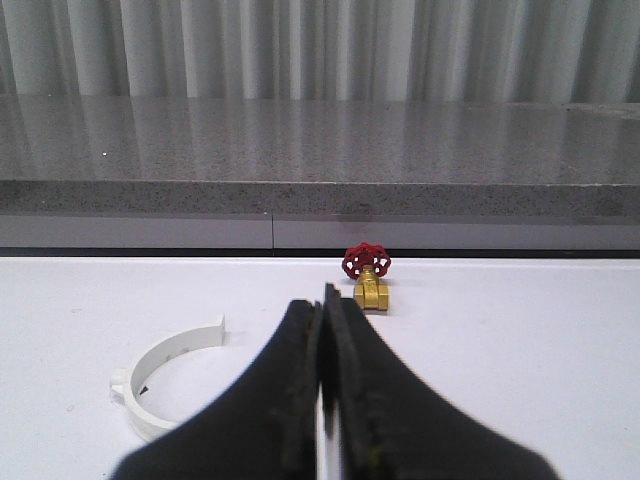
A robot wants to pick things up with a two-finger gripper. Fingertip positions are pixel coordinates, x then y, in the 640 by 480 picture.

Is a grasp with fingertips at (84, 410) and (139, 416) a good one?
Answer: No

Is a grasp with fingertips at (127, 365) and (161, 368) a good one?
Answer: Yes

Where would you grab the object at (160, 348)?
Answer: [[123, 362], [167, 368]]

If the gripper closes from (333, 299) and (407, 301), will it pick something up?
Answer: Yes

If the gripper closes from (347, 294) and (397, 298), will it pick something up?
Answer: Yes

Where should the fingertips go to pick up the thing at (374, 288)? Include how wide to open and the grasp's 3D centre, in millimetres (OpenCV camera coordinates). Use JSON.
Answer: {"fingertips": [[346, 293], [396, 297]], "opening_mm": 51, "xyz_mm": [52, 80, 504]}

